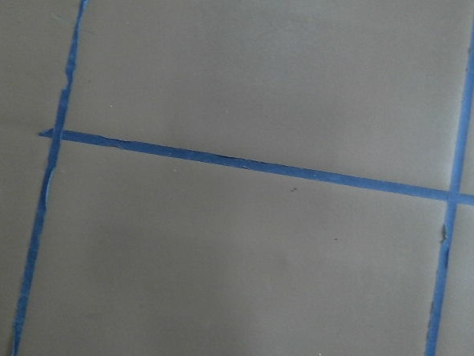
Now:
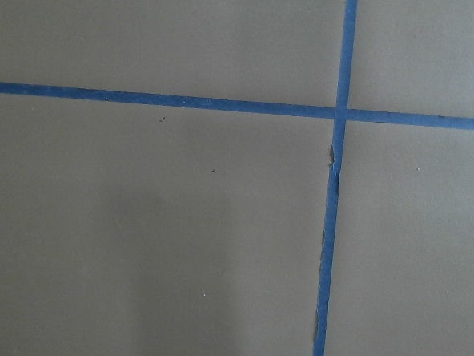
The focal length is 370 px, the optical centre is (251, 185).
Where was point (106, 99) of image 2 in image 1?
[244, 166]
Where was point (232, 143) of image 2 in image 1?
[355, 215]
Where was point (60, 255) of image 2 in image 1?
[187, 307]
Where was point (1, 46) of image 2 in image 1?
[150, 111]
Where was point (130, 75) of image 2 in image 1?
[267, 147]
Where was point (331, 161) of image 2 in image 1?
[443, 238]
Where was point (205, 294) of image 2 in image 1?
[320, 353]
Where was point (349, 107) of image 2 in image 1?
[461, 191]
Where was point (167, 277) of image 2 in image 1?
[287, 335]
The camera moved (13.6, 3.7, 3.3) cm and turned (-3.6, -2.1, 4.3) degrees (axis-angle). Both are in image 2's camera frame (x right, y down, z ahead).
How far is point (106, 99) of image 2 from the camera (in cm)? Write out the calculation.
Same point in image 1: (244, 166)
Lens distortion: small
Corrected for the turn = (244, 166) rotated by (3.6, 2.1, -4.3) degrees = (255, 143)
Shift in x = 255 - 106 = 149 px
Pixels from centre = 255 - 251 = 4 px
Depth = (focal length * move right - pixels from centre * move ahead) / shift = (370 * 13.6 - 4 * 3.3) / 149 = (5032 - 13.2) / 149 = 5018.8 / 149 = 33.7 cm
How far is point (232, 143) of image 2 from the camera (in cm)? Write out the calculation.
Same point in image 1: (355, 215)
Lens distortion: small
Corrected for the turn = (355, 215) rotated by (3.6, 2.1, -4.3) degrees = (371, 183)
Shift in x = 371 - 232 = 139 px
Pixels from centre = 371 - 251 = 120 px
Depth = (focal length * move right - pixels from centre * move ahead) / shift = (370 * 13.6 - 120 * 3.3) / 139 = (5032 - 396) / 139 = 4636 / 139 = 33.4 cm
